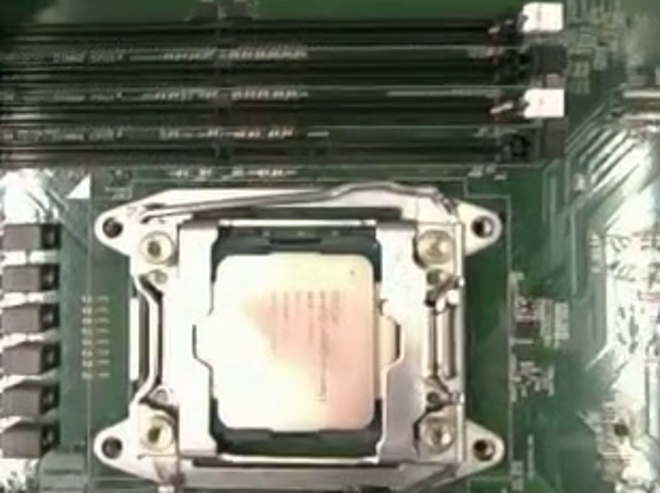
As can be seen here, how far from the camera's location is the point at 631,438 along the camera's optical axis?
0.218m

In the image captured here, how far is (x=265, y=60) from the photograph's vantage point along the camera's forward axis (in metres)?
0.214

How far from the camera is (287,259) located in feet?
0.683

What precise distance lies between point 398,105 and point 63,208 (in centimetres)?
9.0

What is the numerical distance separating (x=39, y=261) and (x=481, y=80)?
121 millimetres

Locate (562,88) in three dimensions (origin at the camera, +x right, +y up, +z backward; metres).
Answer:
(0.055, 0.037, -0.200)

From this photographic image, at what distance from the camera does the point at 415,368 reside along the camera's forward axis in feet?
0.690

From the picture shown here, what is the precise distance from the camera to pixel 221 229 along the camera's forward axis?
0.697 feet

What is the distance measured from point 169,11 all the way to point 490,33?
0.269ft

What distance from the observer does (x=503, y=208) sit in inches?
8.54

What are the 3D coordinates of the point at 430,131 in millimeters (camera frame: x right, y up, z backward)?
(25, 29, -214)

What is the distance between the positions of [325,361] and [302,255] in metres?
0.027

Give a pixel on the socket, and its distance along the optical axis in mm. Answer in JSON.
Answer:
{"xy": [297, 342], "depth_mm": 209}

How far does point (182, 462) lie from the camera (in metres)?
0.216

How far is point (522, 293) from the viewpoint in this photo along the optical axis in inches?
8.55
